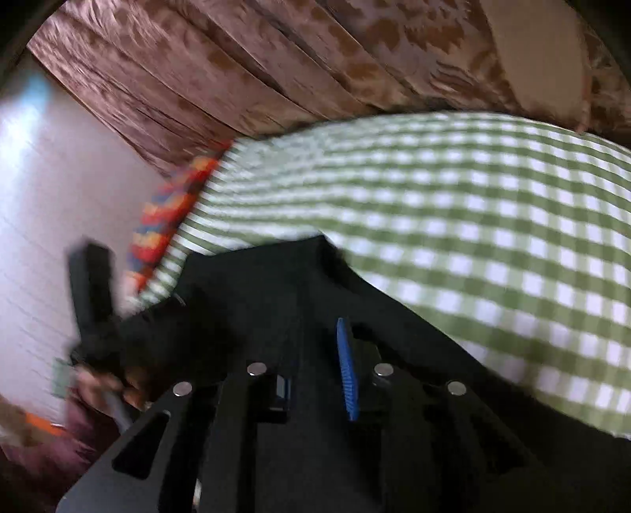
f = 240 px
Which one is farther, camera-wise: the pants at [276, 300] or the sheet at [473, 221]?

the pants

Which one is farther, camera-wise: the point at [519, 248] or the point at [224, 235]?

the point at [224, 235]

Which one is farther, camera-wise: the point at [495, 283] or the point at [151, 189]?

the point at [151, 189]

Which one is farther, camera-wise: the point at [475, 376] or the point at [422, 113]?

the point at [422, 113]

